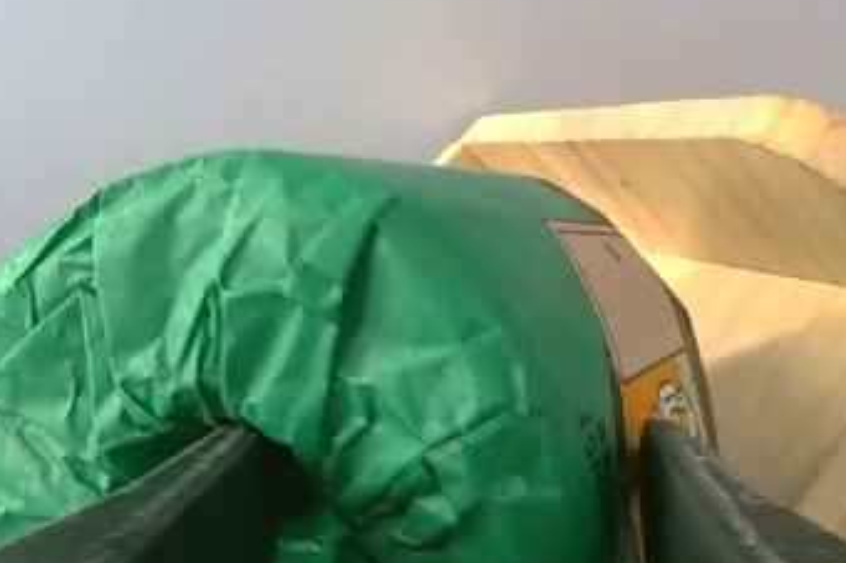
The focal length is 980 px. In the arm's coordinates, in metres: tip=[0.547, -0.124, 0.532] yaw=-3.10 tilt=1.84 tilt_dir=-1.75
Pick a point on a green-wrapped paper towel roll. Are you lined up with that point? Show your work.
Green-wrapped paper towel roll: at (393, 318)
Going straight down, the gripper lands at: (459, 438)
Error right in the image ≈ 0.011 m (measured parallel to the ground, though from here the point appears left of the landing spot)
Error up in the image ≈ -0.011 m (measured parallel to the ground, though from here the point appears above the landing spot)
Image right, in the arm's axes = (cos(yaw), sin(yaw)) = (cos(-3.10), sin(-3.10)) = (-0.999, -0.042)
Image up, in the arm's axes = (-sin(yaw), cos(yaw)) = (0.042, -0.999)
Move = error right * image right + error up * image up = 0.011 * (-0.999, -0.042) + (-0.011) * (0.042, -0.999) = (-0.011, 0.011) m
New position = tip + move = (0.547, -0.124) + (-0.011, 0.011) = (0.536, -0.113) m
Length of the move = sqrt((-0.011)^2 + 0.011^2) = 0.016 m
Lined up (within 0.02 m)? 0.016 < 0.02, so yes
